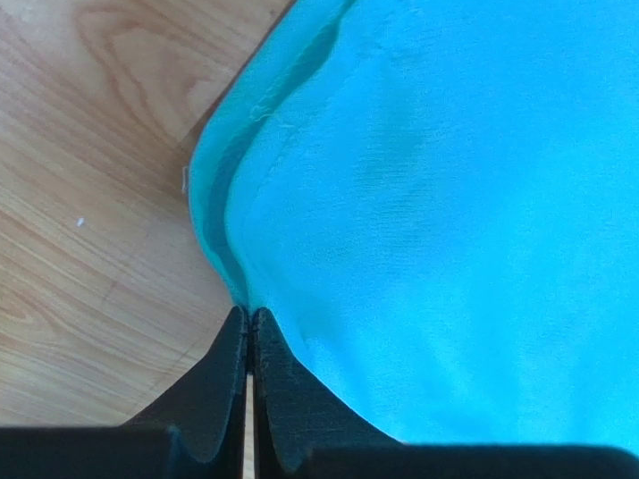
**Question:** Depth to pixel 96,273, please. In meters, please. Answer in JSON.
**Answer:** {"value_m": 0.167}

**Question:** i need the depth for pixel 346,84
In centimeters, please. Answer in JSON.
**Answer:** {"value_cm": 16.2}

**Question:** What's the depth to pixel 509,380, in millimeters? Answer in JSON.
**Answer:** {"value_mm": 237}

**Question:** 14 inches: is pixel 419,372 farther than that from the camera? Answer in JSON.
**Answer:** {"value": false}

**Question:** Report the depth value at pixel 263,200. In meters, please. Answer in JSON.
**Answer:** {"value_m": 0.170}

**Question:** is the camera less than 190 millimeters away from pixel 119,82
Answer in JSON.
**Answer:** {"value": true}

